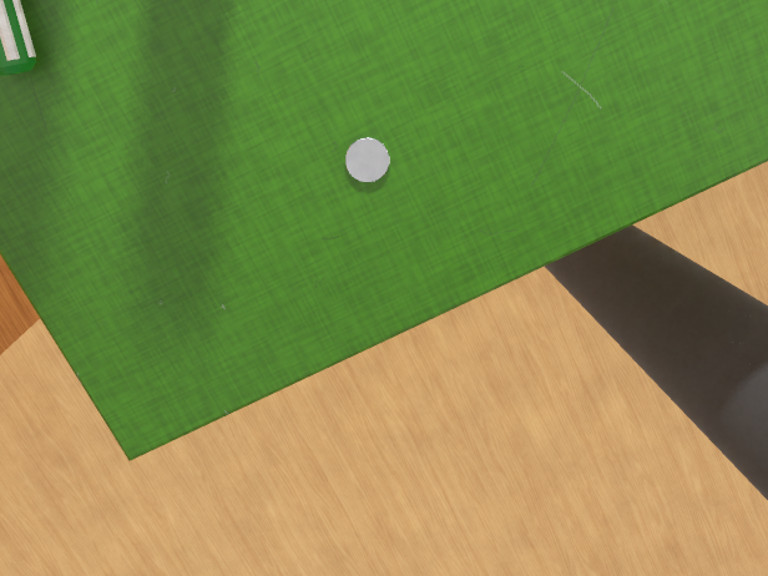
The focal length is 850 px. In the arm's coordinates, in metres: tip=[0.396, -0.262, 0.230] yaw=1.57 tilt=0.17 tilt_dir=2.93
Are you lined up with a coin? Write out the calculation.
Coin: pixel (367, 160)
Going straight down, the gripper lands at: (361, 173)
Gap right in the picture: about 0.002 m
Gap up in the picture: about 0.006 m
Picture right, in the arm's axes = (cos(yaw), sin(yaw)) = (cos(1.57), sin(1.57)) = (0.001, 1.000)
Picture up, in the arm's axes = (-sin(yaw), cos(yaw)) = (-1.000, 0.001)
Move = gap right * picture right + gap up * picture up = 0.002 * (0.001, 1.000) + 0.006 * (-1.000, 0.001) = (-0.006, 0.002) m
Target = tip + move = (0.396, -0.262) + (-0.006, 0.002) = (0.390, -0.260) m
Distance to move = sqrt((-0.006)^2 + 0.002^2) = 0.006 m
Lined up (within 0.02 m)? 0.006 < 0.02, so yes
